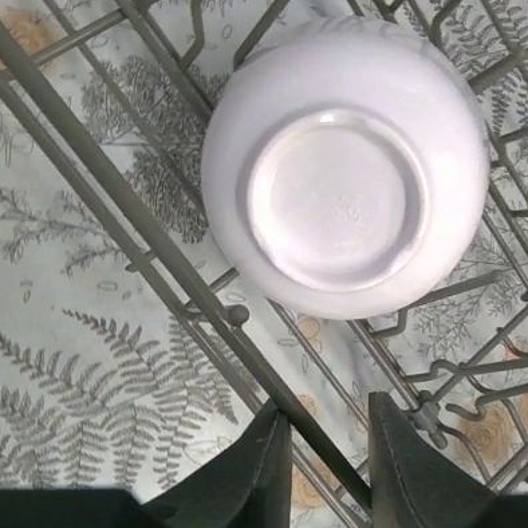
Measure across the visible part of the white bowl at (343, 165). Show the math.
True size ≈ 9.6 cm
Opposite edges: (201, 168), (487, 168)
Size in pixels = 487 − 201 = 286 px
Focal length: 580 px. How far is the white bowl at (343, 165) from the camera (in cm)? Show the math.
Distance from the camera = focal length × true size / size in pixels = 580 × 9.6 / 286 = 19.5 cm
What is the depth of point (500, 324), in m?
0.347
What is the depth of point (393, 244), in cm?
19.1
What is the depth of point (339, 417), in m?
0.311
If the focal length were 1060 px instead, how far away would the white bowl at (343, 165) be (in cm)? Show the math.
Distance from the camera = focal length × true size / size in pixels = 1060 × 9.6 / 286 = 35.6 cm
